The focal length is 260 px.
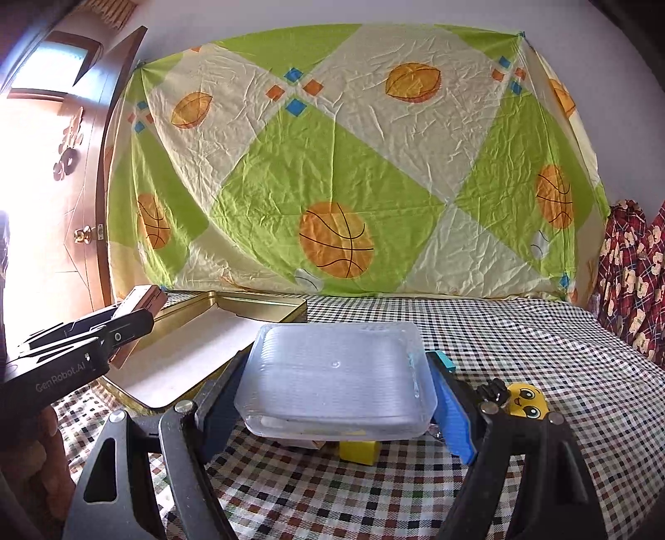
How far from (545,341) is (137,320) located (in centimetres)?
50.7

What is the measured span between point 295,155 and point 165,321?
0.41 meters

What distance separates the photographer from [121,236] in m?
0.58

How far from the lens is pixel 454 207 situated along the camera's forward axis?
47.3 cm

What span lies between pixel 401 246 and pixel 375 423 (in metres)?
0.46

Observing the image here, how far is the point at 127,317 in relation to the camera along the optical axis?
128mm

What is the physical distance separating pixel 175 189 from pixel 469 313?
2.482 feet

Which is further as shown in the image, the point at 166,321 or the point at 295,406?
the point at 166,321

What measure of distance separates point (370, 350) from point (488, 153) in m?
0.56

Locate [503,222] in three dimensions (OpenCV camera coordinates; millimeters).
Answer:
(370, -141, 461)

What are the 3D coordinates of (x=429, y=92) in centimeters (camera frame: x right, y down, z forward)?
(20.9, -43.2, 42.1)

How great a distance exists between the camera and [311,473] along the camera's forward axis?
141 millimetres

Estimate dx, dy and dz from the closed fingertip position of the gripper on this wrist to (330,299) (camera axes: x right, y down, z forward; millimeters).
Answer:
(-13, -8, 428)

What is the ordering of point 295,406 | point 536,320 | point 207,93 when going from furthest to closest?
point 207,93 > point 536,320 > point 295,406

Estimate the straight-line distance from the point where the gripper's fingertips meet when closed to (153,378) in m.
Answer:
0.23

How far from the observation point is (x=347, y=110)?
0.45 m

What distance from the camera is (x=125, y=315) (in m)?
0.13

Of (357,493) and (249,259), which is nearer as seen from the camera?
(357,493)

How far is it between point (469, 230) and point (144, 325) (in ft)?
1.82

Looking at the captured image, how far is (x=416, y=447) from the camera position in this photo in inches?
6.29

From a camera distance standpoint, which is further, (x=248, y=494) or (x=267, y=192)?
(x=267, y=192)

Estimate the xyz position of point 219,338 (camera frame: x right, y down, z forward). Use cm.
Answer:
(-17.1, 7.7, 34.4)

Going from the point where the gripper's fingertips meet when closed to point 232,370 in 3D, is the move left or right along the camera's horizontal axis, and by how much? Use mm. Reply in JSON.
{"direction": "left", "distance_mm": 43}

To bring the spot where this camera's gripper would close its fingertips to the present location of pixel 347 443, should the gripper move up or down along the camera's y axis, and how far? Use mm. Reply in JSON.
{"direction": "down", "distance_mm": 69}

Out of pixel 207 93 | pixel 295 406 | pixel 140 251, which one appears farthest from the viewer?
pixel 140 251

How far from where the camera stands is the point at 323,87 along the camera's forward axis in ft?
1.46

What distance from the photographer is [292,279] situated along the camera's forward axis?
0.58 meters
